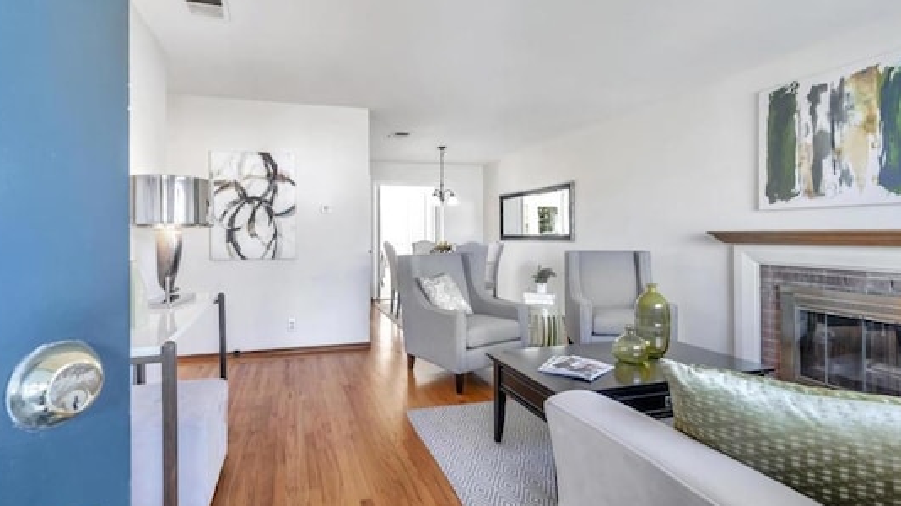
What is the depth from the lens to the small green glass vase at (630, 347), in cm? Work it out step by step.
Edges: (632, 325), (632, 364)
Real span across the view ≈ 18.4 cm
Span in the image = 364 − 325 = 39 px
Focal length ≈ 440 px
Depth = focal length × real span / span in the image = 440 × 18.4 / 39 = 207.6 cm
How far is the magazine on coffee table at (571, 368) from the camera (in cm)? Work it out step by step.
Edges: (538, 368), (613, 367)
Real span across the view ≈ 33.8 cm
Span in the image = √((613 − 538)² + (368 − 367)²) = 75 px
Depth = focal length × real span / span in the image = 440 × 33.8 / 75 = 198.3 cm
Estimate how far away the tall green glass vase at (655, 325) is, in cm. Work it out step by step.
Edges: (652, 283), (652, 359)
Real span across the view ≈ 36.5 cm
Span in the image = 359 − 283 = 76 px
Depth = focal length × real span / span in the image = 440 × 36.5 / 76 = 211.3 cm
